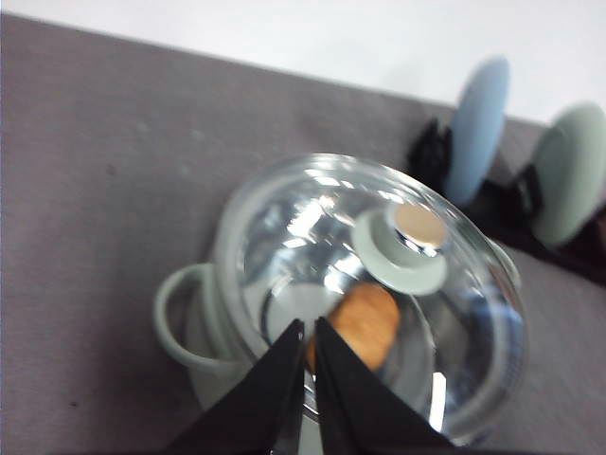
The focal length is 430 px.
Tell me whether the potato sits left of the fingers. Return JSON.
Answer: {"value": false}
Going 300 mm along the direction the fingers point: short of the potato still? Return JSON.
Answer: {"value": false}
